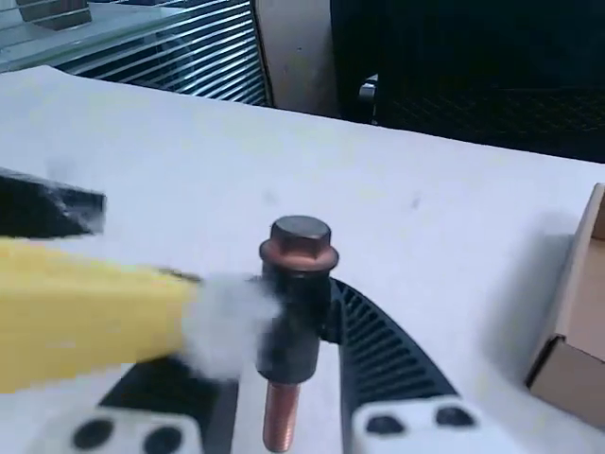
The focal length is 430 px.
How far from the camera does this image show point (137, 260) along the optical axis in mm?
297

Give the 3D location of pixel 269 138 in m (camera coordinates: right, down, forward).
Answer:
(-0.044, -0.094, 0.452)

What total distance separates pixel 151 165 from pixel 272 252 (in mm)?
329

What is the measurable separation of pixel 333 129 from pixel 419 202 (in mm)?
162

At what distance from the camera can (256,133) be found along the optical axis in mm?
462

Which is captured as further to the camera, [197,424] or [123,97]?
[123,97]

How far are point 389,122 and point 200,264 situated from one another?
53.3 centimetres

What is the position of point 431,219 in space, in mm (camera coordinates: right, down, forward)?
(92, -6, 328)

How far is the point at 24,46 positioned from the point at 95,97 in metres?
0.412

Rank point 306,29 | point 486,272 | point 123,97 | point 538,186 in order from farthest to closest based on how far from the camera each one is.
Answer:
1. point 306,29
2. point 123,97
3. point 538,186
4. point 486,272

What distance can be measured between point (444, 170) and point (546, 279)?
5.70 inches

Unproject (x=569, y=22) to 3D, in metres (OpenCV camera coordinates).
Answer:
(0.358, -0.285, 0.590)

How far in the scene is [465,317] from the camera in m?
0.250

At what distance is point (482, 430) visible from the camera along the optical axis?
0.074 metres

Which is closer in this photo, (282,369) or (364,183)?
(282,369)

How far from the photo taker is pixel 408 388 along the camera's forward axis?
8.7cm

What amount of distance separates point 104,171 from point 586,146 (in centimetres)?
70.1

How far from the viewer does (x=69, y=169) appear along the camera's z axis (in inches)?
15.86

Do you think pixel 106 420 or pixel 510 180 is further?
pixel 510 180

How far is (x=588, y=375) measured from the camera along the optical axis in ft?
0.601

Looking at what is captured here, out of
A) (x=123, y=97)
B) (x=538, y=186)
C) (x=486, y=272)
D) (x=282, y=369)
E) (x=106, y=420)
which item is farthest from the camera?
(x=123, y=97)

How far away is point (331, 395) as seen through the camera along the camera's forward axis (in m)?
0.212

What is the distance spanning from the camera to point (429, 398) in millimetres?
84
